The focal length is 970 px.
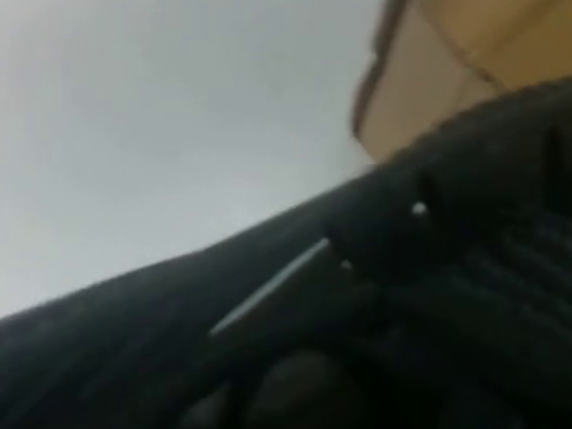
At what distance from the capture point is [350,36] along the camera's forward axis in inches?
16.73

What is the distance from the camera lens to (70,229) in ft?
1.297

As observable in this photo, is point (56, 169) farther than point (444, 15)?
Yes

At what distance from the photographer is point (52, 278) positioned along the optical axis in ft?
1.275

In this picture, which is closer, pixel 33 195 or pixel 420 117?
pixel 420 117

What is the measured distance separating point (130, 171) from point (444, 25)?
0.163m

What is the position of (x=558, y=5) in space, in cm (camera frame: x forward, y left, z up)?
(42.6, -11.4, 8.8)

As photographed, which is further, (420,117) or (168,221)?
(168,221)

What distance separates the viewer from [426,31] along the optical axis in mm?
288

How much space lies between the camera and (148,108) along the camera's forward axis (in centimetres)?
41.3

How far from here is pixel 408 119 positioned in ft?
1.085

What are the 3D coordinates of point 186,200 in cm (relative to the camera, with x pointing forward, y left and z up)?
(40.1, 4.1, 0.6)

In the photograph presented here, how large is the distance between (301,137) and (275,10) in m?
0.060

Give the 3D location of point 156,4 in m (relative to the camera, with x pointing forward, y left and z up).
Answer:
(0.428, 0.056, 0.092)

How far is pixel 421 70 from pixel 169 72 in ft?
0.489

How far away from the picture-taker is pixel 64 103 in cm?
41.2

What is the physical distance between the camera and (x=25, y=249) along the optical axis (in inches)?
15.44

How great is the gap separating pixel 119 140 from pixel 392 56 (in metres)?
0.141

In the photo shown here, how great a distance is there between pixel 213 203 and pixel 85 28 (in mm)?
98

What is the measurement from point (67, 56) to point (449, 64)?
19.5 cm

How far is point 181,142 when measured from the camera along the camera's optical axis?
40.9 centimetres
